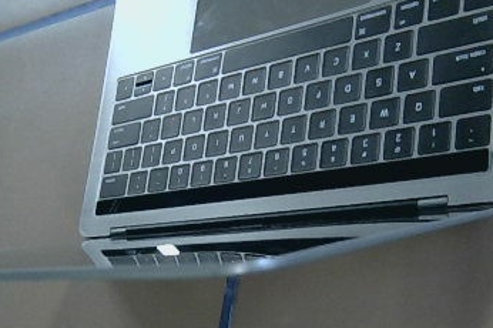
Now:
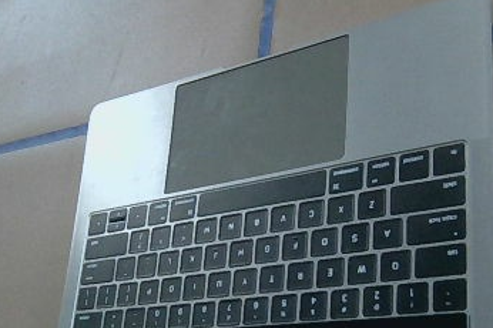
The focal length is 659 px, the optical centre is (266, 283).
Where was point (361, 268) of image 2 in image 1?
[383, 112]
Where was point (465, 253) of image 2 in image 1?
[491, 88]
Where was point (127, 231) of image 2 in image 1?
[153, 94]
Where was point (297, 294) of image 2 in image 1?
[318, 143]
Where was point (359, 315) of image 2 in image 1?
[380, 159]
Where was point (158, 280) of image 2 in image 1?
[182, 139]
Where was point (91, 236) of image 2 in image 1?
[119, 101]
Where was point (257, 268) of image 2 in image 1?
[279, 120]
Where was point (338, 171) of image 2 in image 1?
[365, 16]
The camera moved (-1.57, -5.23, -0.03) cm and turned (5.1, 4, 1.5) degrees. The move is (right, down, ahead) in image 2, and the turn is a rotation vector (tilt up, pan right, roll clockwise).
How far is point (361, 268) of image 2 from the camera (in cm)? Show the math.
In image 1: (383, 112)
Lens distortion: small
With the camera's turn undone = (383, 112) rotated by (-5.1, -4, -1.5) degrees = (331, 172)
Disparity in y = 172 - 268 = -96 px
Pixels from centre = 172 - 283 = -111 px
Depth = (focal length × move down - pixels from centre × move ahead) / disparity = (659 × (-5.23) - (-111) × (-0.03)) / (-96) = (-3446.57 - 3.33) / (-96) = -3449.9 / (-96) = 35.9 cm
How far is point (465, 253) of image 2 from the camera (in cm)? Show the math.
In image 1: (491, 88)
Lens distortion: small
With the camera's turn undone = (491, 88) rotated by (-5.1, -4, -1.5) degrees = (432, 149)
Disparity in y = 149 - 253 = -104 px
Pixels from centre = 149 - 283 = -134 px
Depth = (focal length × move down - pixels from centre × move ahead) / disparity = (659 × (-5.23) - (-134) × (-0.03)) / (-104) = (-3446.57 - 4.02) / (-104) = -3450.59 / (-104) = 33.2 cm
